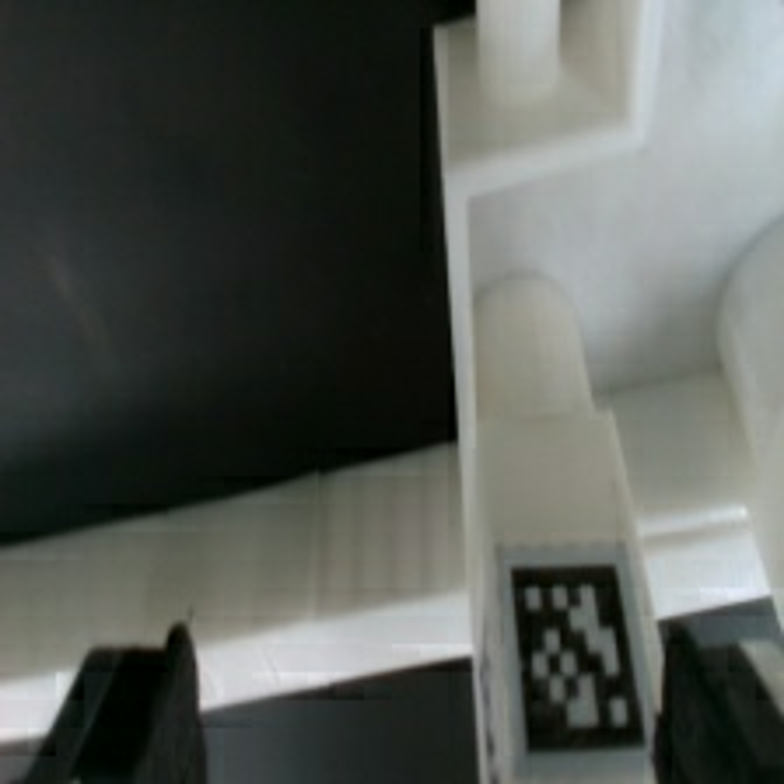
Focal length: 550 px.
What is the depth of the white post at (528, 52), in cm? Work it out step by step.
True size ~ 1.4 cm
Endpoints: (481, 52), (558, 52)
Size in the image = 558 - 481 = 77 px
Distance from the camera = focal length * true size / size in the image = 550 * 1.4 / 77 = 10.0 cm
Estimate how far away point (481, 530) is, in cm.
11.9
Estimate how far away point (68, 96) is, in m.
0.122
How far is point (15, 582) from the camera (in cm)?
18.4
